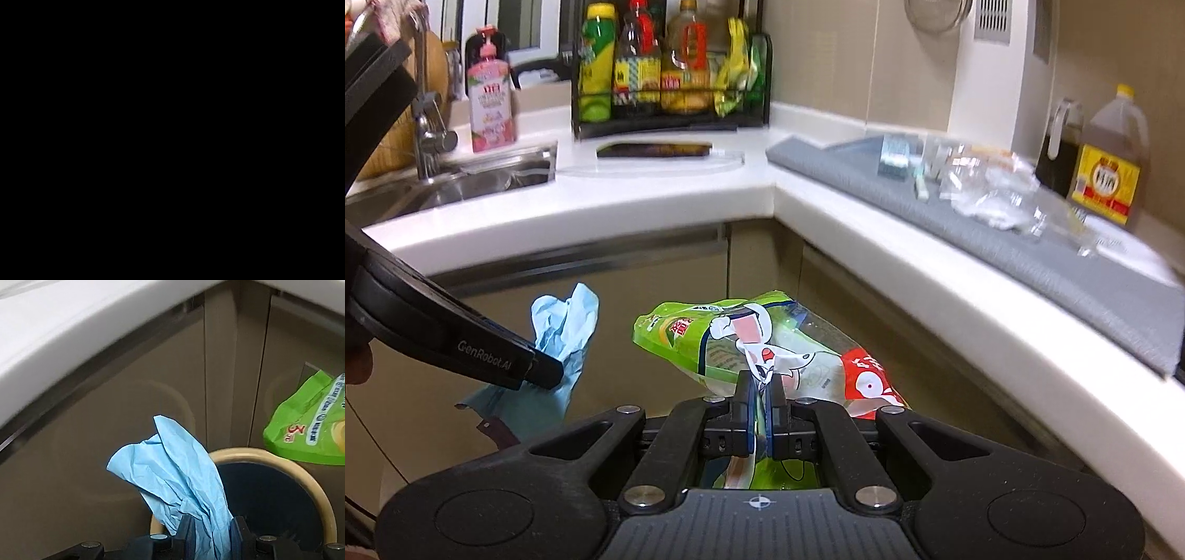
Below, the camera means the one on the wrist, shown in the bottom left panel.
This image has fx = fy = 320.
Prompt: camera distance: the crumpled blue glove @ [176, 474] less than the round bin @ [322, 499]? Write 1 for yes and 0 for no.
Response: 1

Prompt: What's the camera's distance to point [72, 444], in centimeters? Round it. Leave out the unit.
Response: 30

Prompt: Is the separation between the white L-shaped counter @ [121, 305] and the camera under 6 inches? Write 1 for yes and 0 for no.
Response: 0

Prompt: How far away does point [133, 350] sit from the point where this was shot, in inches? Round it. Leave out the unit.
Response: 12

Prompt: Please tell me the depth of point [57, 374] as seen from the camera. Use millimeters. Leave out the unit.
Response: 234

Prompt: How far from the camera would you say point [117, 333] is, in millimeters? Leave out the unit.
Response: 260

